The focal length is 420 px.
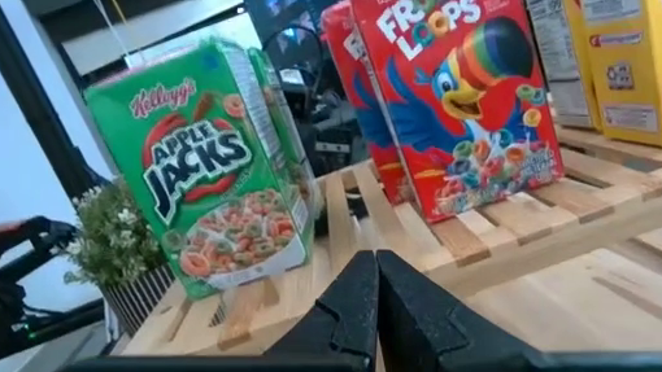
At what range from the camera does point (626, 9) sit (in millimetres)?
190

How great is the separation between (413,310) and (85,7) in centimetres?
484.9

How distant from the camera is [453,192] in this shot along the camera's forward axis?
0.700ft

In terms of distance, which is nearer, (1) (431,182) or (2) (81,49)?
(1) (431,182)

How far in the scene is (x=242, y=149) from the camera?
212 millimetres

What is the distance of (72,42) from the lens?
13.004 feet

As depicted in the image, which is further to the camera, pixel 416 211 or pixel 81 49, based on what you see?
pixel 81 49

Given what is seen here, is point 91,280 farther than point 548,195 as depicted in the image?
Yes

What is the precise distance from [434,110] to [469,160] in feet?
0.101

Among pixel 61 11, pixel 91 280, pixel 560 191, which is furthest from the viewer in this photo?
pixel 61 11

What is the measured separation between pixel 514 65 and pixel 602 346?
24.4 cm

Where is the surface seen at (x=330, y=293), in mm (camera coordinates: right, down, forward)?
(0, 20, 78)

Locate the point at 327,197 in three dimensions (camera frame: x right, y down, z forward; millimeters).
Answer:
(-2, 10, 340)

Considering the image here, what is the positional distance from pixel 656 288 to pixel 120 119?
42.2 centimetres

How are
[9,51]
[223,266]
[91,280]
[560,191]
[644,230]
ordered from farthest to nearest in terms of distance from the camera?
[9,51], [91,280], [223,266], [560,191], [644,230]

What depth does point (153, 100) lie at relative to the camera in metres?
0.205

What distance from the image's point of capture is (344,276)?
0.281 feet

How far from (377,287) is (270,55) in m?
1.633

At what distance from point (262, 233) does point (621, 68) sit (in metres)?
0.200

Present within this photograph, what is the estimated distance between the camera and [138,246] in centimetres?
51.4

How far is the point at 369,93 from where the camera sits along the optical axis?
246 millimetres

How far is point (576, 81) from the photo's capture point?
0.821 feet

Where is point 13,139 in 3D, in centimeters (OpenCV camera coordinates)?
(-181.5, -26.7, 241.4)
